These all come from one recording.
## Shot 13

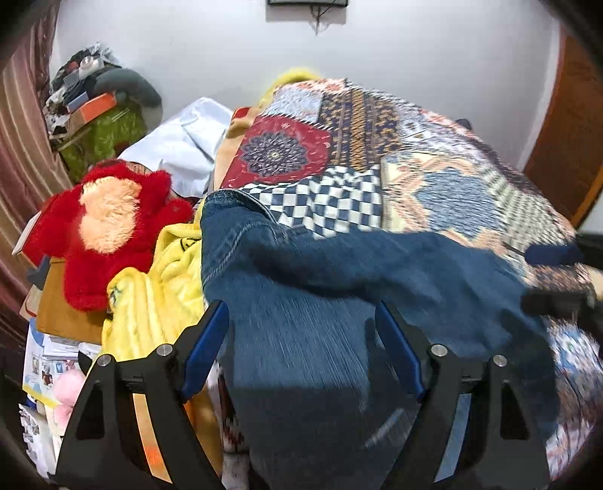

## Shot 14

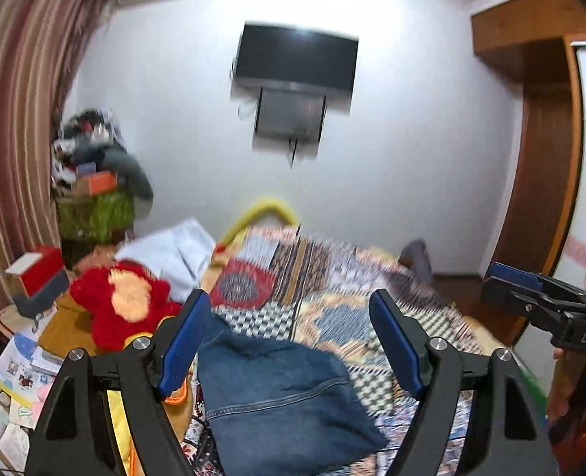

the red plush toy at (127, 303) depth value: 19 inches
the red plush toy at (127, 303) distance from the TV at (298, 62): 60 inches
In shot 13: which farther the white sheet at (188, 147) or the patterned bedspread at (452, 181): the white sheet
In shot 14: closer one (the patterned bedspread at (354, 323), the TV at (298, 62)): the patterned bedspread
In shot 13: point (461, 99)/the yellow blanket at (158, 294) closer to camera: the yellow blanket at (158, 294)
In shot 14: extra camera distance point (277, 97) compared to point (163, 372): 50 inches
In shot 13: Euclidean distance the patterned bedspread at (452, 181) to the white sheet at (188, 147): 24 inches
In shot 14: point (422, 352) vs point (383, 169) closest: point (422, 352)
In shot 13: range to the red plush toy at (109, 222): 10 inches
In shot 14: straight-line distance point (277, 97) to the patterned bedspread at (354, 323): 52 inches
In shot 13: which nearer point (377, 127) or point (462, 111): point (377, 127)
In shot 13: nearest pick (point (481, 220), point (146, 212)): point (481, 220)
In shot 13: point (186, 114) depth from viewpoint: 24 inches
